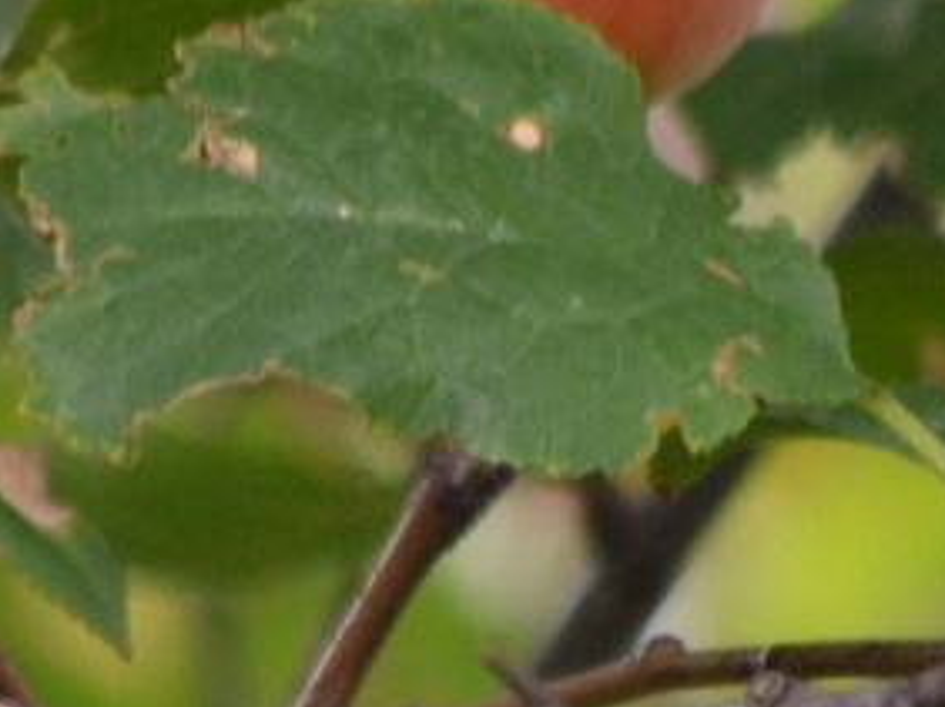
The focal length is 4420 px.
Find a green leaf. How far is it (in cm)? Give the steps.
Location: (413, 242)
Endpoints: (25, 182), (829, 303)
Apparent size = sqrt((829 - 25)^2 + (303 - 182)^2) = 813 px
Actual size: about 6.1 cm
Depth = focal length * actual size / apparent size = 4420 * 6.1 / 813 = 33.2 cm
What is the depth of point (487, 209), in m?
0.33
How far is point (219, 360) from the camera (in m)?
0.32
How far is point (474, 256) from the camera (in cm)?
32.8
